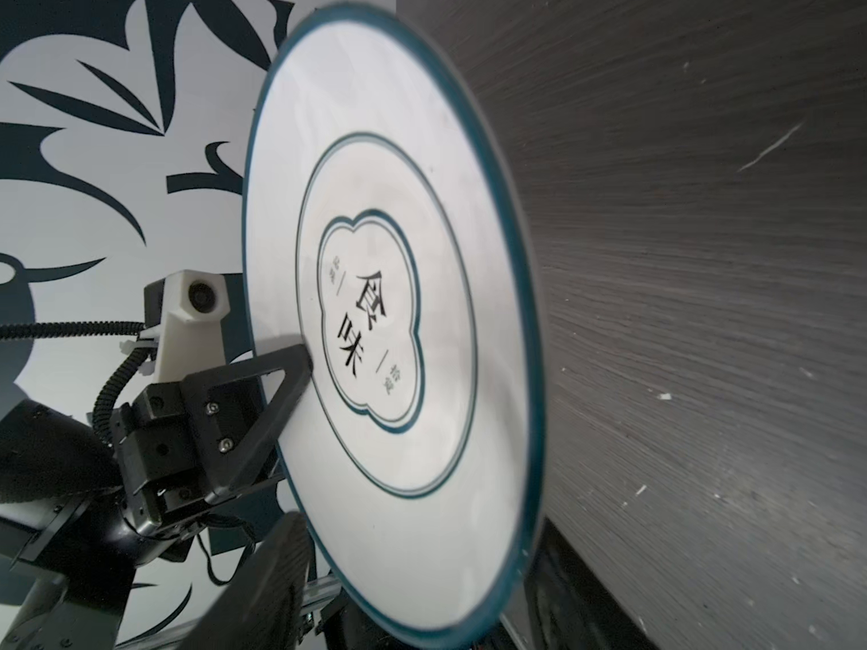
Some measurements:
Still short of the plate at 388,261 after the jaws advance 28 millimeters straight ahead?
yes
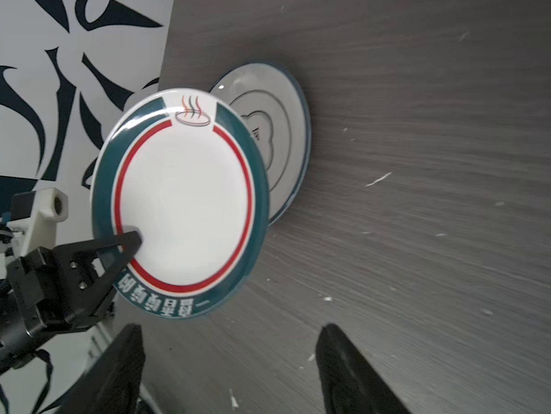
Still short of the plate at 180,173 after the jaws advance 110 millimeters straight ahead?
yes
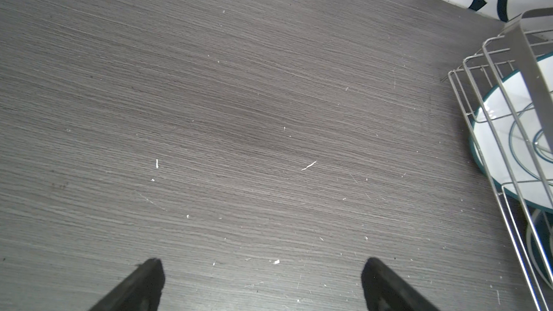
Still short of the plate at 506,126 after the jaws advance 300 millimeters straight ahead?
no
